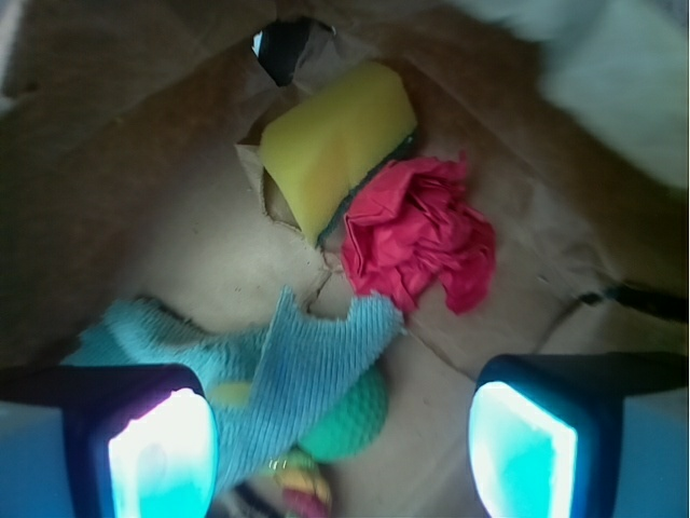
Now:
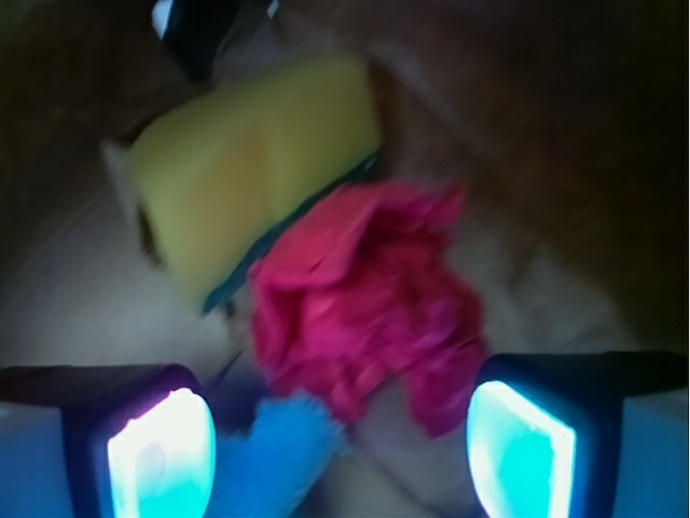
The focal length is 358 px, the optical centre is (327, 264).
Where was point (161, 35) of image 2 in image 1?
[257, 57]
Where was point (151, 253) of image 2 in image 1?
[269, 214]
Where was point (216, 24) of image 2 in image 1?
[293, 45]
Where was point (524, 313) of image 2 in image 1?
[528, 236]
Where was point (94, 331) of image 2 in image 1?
[232, 268]
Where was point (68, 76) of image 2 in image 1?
[196, 95]
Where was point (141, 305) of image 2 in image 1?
[262, 248]
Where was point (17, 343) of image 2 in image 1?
[180, 280]
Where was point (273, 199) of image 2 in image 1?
[350, 173]
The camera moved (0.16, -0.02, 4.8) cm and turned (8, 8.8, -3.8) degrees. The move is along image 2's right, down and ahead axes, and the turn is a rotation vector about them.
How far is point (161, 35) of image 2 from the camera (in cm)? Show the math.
Match in image 1: (257, 57)
Lens distortion: too large to triangulate
Estimated depth ≈ 9.7 cm
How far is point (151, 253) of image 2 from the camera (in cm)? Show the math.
Match in image 1: (269, 214)
Lens distortion: small
Corrected for the turn = (269, 214) rotated by (-8, -8.8, 3.8) degrees = (213, 258)
Disparity in x = 213 − 151 = 62 px
Pixels from centre = 213 − 327 = -114 px
Depth = (focal length × move right − pixels from centre × move ahead) ÷ disparity = (358 × 0.16 − (-114) × 4.8) ÷ 62 = (57.28 − (-547.2)) ÷ 62 = 604.48 ÷ 62 = 9.7 cm
